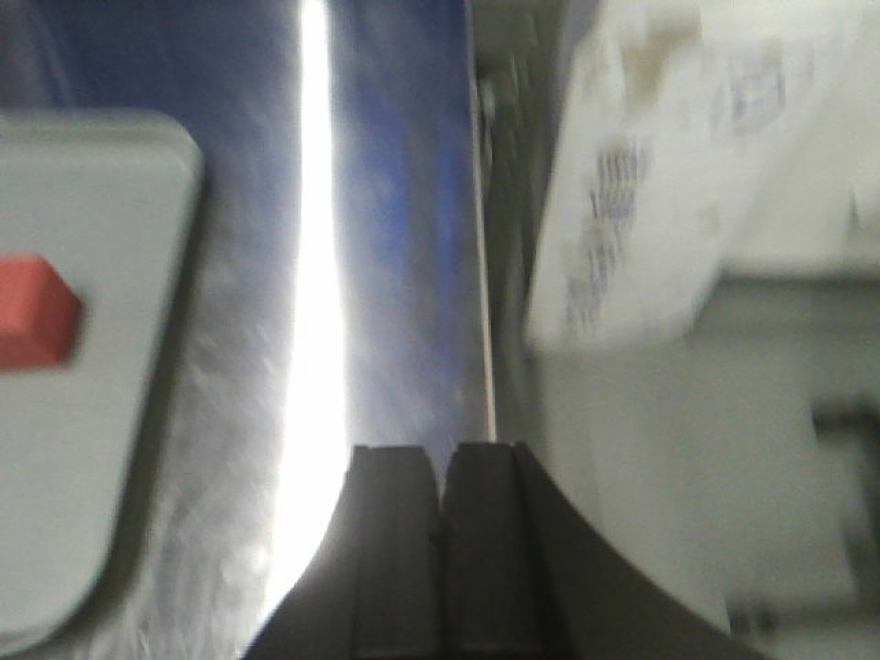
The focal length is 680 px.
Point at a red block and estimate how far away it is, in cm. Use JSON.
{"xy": [29, 314], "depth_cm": 25.0}
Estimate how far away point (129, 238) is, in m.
0.31
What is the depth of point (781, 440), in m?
1.12
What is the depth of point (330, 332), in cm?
29.5
